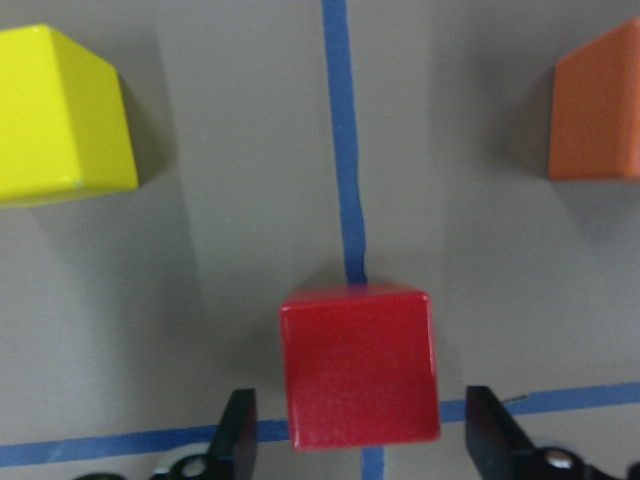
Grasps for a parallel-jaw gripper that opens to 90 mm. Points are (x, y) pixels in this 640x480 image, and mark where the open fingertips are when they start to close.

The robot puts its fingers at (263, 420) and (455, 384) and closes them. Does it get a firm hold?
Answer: Yes

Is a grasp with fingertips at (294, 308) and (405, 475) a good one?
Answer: No

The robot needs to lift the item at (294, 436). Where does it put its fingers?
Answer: [[260, 351], [447, 338]]

